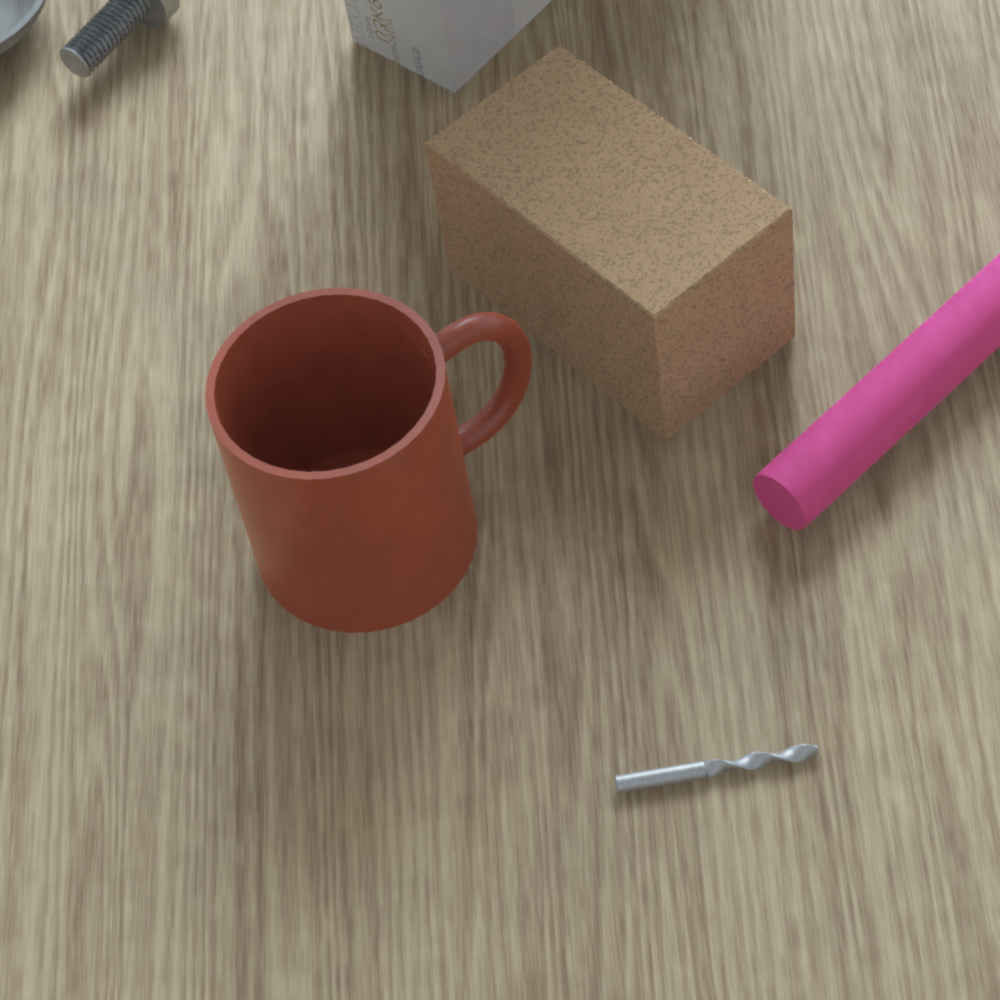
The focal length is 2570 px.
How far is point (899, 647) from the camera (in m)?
0.874
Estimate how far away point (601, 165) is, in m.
0.920
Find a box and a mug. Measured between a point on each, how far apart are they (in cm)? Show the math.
Box: pixel (615, 239), depth: about 89.9 cm
Mug: pixel (343, 412), depth: about 92.4 cm
Offset in the image plane: about 11.4 cm
Depth offset = 92.4 - 89.9 = 2.5 cm
Total distance = sqrt(offset in the image plane^2 + depth offset^2) = sqrt(11.4^2 + 2.5^2) = 11.7 cm
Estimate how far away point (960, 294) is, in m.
0.930
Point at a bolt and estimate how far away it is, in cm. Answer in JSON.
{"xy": [112, 31], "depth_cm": 106.5}
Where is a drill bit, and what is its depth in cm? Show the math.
Position in the image: (709, 768)
Edges: (615, 784), (817, 750)
Size in pixels = sqrt((817 - 615)^2 + (784 - 750)^2) = 205 px
Physical size: about 6.8 cm
Depth = focal length * physical size / size in pixels = 2570 * 6.8 / 205 = 85.2 cm
